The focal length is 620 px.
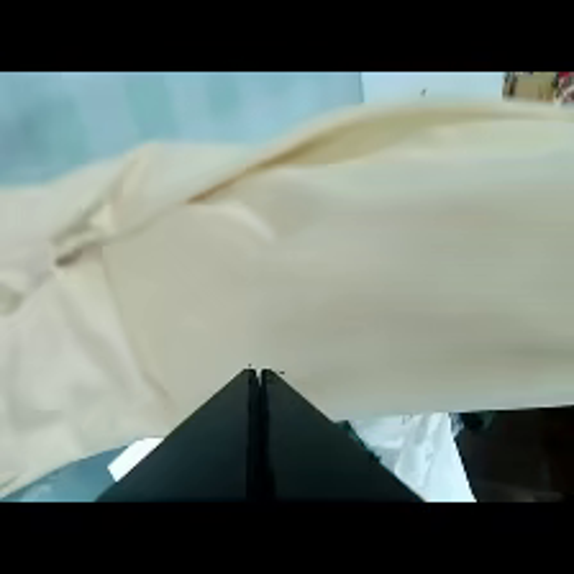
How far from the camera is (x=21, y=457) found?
0.32 m

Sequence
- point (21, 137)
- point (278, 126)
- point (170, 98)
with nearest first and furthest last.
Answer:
point (21, 137)
point (170, 98)
point (278, 126)

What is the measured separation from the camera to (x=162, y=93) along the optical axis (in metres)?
0.38

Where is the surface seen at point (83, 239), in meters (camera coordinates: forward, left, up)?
(0.343, 0.102, 0.032)

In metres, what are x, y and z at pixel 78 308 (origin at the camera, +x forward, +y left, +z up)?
(0.341, 0.105, -0.007)

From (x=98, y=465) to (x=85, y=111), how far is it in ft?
0.66

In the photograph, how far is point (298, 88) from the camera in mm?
519

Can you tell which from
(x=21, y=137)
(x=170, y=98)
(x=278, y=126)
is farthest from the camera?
(x=278, y=126)

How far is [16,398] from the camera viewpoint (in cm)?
31.6

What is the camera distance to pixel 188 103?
1.327 ft

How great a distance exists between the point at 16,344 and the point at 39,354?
14mm

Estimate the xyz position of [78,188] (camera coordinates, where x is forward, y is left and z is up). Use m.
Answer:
(0.339, 0.104, 0.060)

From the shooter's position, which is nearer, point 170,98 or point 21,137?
point 21,137

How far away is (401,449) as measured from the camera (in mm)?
591

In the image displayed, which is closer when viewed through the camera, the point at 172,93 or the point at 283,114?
the point at 172,93

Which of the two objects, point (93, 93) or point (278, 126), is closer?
point (93, 93)

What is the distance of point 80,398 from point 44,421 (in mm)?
23

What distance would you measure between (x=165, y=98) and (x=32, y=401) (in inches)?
7.85

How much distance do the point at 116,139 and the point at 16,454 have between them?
0.18m

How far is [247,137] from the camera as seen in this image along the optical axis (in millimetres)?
467

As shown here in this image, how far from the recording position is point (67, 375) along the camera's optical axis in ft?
1.10

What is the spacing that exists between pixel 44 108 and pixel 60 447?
0.18 m

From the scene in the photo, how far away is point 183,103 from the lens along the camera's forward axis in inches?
15.76
